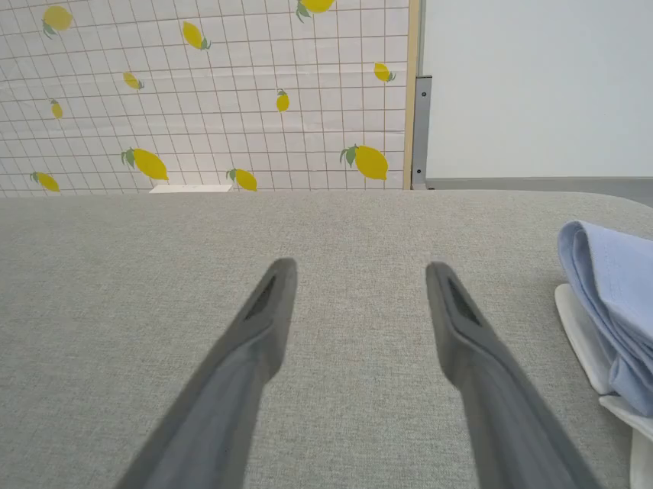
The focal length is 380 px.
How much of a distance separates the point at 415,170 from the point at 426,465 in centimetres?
98.7

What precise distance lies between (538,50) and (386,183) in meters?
0.51

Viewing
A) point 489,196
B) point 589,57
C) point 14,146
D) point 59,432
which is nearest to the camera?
point 59,432

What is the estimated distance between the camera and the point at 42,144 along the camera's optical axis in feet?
3.40

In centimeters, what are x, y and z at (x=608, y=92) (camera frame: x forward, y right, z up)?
(93.0, 74.3, 40.1)

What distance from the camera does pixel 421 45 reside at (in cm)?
92.5

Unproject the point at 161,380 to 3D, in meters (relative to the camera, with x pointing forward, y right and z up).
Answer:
(0.241, -0.102, -0.085)

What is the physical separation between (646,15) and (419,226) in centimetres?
96.9

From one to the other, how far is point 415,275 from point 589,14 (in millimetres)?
970

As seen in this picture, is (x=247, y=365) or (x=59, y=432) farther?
(x=59, y=432)

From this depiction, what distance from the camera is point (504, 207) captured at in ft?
1.33

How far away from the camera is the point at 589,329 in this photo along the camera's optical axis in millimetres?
247

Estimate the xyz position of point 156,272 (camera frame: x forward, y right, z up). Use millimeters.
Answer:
(332, -146, -25)

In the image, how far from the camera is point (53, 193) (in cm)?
110.5

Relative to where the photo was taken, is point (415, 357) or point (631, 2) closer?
point (415, 357)

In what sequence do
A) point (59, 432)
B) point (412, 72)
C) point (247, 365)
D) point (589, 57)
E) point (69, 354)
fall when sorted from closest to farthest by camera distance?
point (247, 365)
point (59, 432)
point (69, 354)
point (412, 72)
point (589, 57)

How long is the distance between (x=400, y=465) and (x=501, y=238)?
0.23 meters

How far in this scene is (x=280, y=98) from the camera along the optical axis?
2.889 ft

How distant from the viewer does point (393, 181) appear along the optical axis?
96.3 centimetres

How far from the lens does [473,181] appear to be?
112.1 centimetres

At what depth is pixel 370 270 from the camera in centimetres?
31.4

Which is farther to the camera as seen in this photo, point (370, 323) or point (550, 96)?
point (550, 96)

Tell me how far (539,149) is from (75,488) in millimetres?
1191
